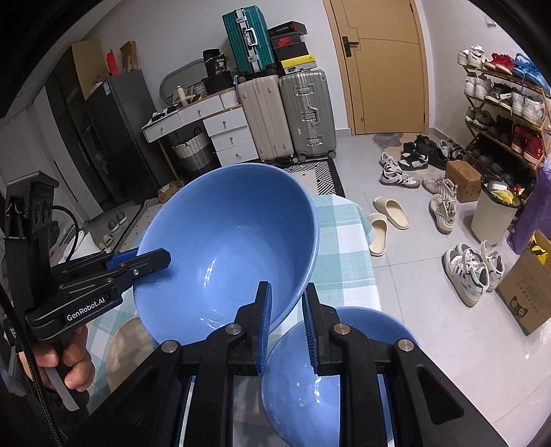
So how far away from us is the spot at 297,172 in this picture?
~69 in
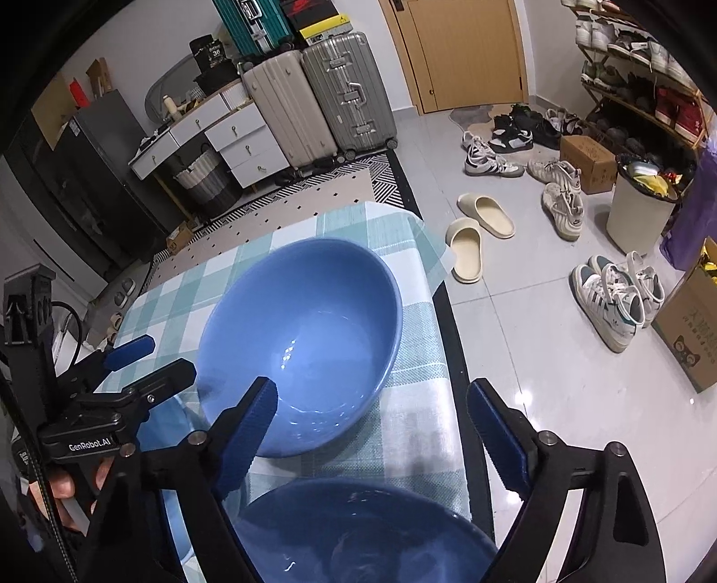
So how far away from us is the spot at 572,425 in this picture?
~21 in
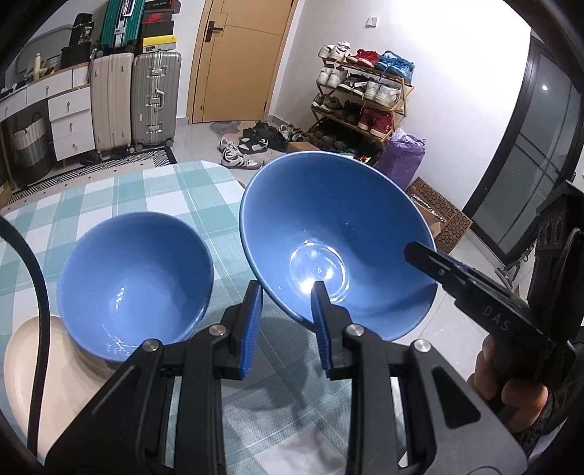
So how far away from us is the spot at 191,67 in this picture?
~78 in
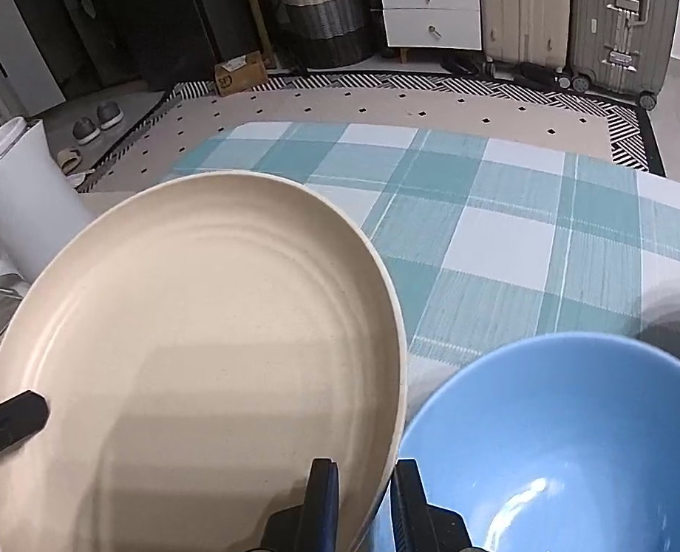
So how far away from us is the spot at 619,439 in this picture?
~8 in
